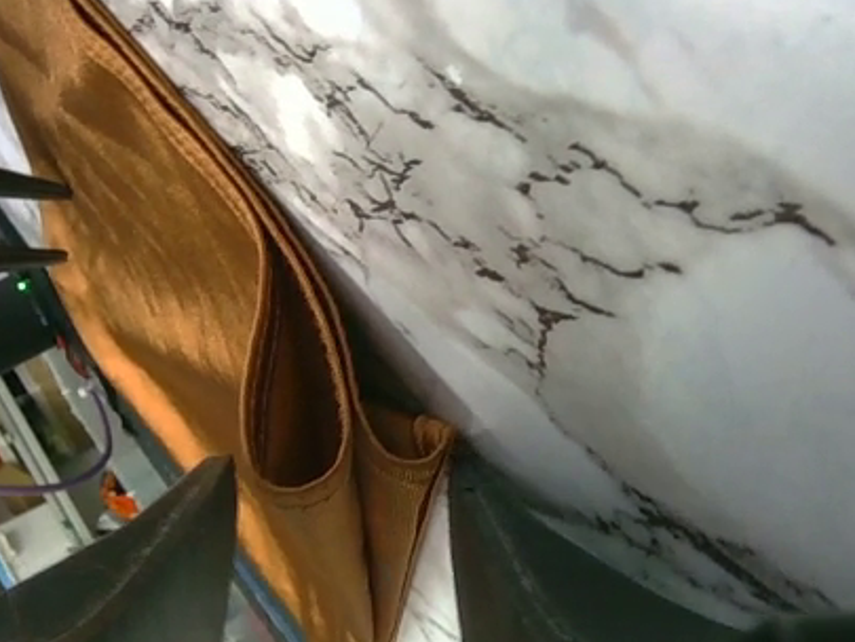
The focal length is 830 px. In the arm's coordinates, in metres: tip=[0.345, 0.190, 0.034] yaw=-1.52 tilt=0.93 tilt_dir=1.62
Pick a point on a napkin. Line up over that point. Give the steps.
Napkin: pixel (148, 214)
Where the gripper would land: (409, 432)
Offset right in the picture ≈ -0.114 m
Offset up in the picture ≈ -0.023 m, after correcting for the viewing angle (in raw pixels, the point is above the landing spot)
Picture right, in the arm's axes = (cos(yaw), sin(yaw)) = (cos(-1.52), sin(-1.52)) = (0.051, -0.999)
Picture up, in the arm's axes = (-sin(yaw), cos(yaw)) = (0.999, 0.051)
Move = offset right × picture right + offset up × picture up = -0.114 × (0.051, -0.999) + (-0.023) × (0.999, 0.051) = (-0.029, 0.113) m
Target = tip + move = (0.345, 0.190) + (-0.029, 0.113) = (0.316, 0.303) m
Distance to move = √((-0.029)² + 0.113²) = 0.117 m
Already lined up (within 0.02 m)? 0.117 ≥ 0.02, so no
